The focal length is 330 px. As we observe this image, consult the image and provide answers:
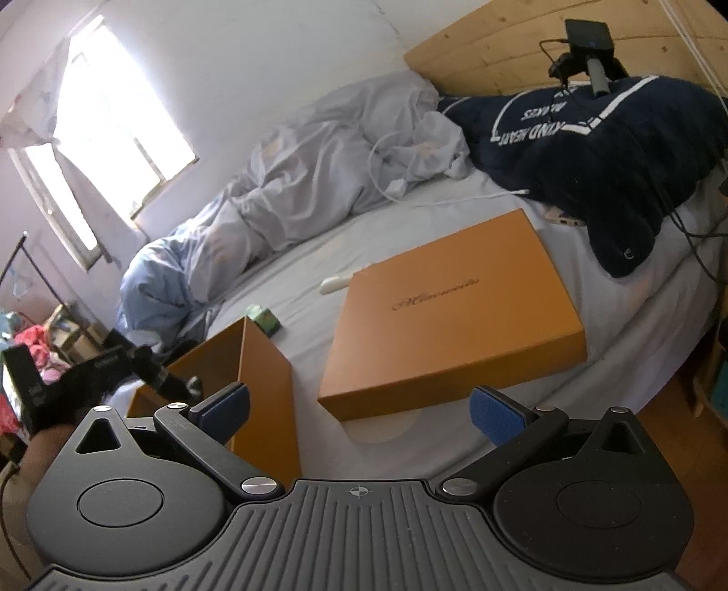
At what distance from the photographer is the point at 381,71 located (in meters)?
1.186

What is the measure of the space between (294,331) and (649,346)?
516 millimetres

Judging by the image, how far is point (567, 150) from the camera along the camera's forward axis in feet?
1.088

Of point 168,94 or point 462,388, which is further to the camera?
point 168,94

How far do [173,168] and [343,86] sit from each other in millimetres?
823

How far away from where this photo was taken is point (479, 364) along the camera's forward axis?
27.5 centimetres

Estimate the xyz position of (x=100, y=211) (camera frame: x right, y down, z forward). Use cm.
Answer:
(-112.4, -40.6, 112.4)

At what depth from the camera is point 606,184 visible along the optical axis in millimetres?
278

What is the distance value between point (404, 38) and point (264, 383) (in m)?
1.424

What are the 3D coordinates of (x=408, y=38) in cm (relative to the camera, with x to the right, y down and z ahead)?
(19.2, -108.8, 107.6)

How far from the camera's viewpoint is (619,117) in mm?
260

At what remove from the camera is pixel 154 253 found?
3.167ft

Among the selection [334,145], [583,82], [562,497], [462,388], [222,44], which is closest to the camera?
[562,497]

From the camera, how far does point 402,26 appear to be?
1025mm

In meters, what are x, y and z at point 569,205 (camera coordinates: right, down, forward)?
(0.266, -0.128, 0.367)

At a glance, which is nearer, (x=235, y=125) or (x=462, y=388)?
(x=462, y=388)

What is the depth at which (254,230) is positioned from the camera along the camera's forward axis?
0.974 metres

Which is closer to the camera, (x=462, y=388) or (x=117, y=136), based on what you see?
(x=462, y=388)

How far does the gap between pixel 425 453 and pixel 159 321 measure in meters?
0.935

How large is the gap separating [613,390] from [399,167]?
2.499 feet

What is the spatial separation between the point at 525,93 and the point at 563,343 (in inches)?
23.54

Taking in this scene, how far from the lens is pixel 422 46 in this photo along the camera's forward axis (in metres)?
0.981

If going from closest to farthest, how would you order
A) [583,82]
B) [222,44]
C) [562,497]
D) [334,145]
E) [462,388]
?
[562,497], [462,388], [583,82], [334,145], [222,44]
